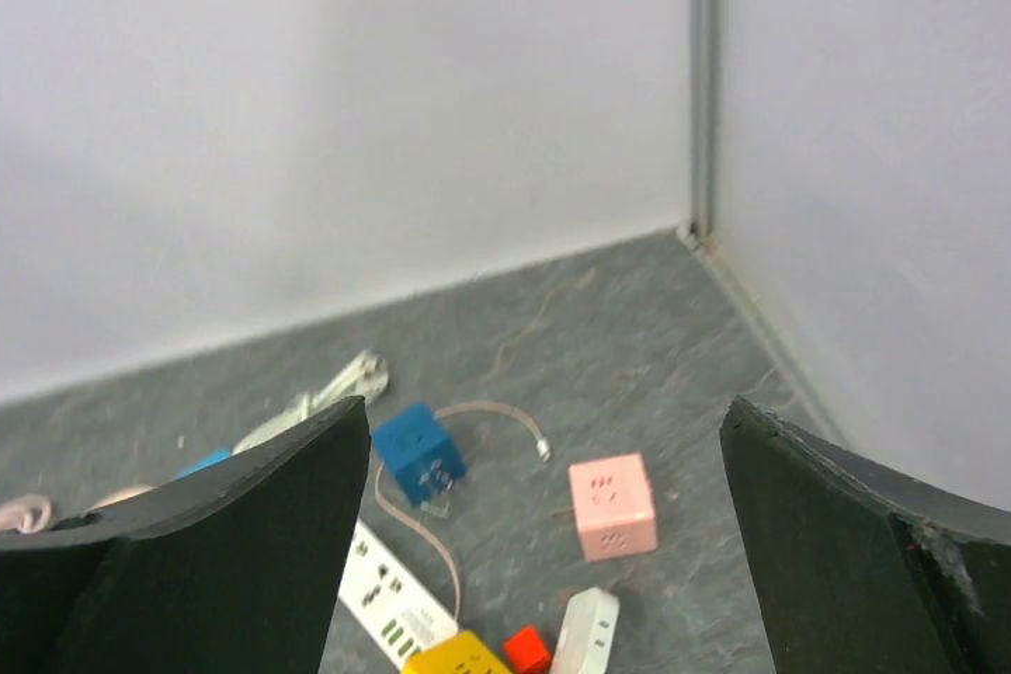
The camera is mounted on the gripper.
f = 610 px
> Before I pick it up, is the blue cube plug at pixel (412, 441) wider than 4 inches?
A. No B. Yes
A.
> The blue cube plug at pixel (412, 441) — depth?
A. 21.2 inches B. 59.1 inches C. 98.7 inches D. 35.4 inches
A.
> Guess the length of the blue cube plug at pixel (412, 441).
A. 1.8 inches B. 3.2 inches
B.
